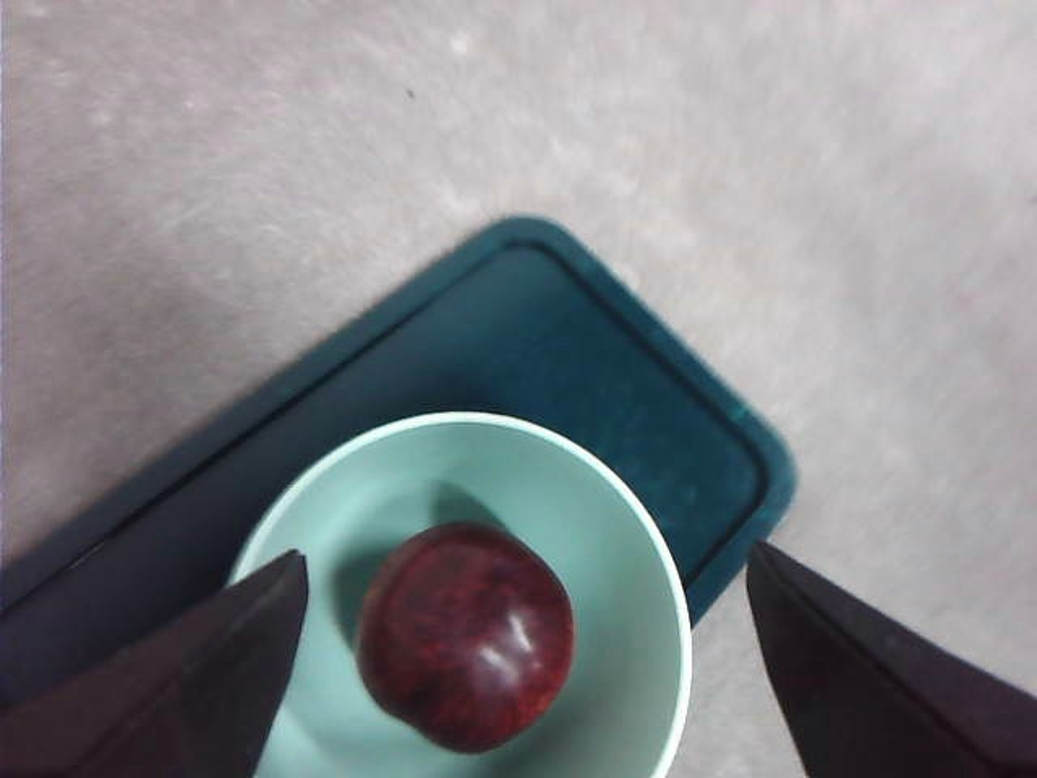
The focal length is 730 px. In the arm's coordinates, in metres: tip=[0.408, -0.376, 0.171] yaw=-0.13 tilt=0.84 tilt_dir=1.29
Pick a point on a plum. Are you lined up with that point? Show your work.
Plum: at (465, 634)
Where the gripper would land if it went straight down: (485, 641)
Error right in the picture: about -0.005 m
Error up in the picture: about 0.002 m
Picture right, in the arm's axes = (cos(yaw), sin(yaw)) = (cos(-0.13), sin(-0.13)) = (0.992, -0.130)
Picture up, in the arm's axes = (-sin(yaw), cos(yaw)) = (0.130, 0.992)
Move = error right * picture right + error up * picture up = -0.005 * (0.992, -0.130) + 0.002 * (0.130, 0.992) = (-0.005, 0.003) m
New position = tip + move = (0.408, -0.376) + (-0.005, 0.003) = (0.403, -0.373) m
Distance to move = sqrt((-0.005)^2 + 0.003^2) = 0.006 m
Lined up (within 0.02 m)? 0.006 < 0.02, so yes
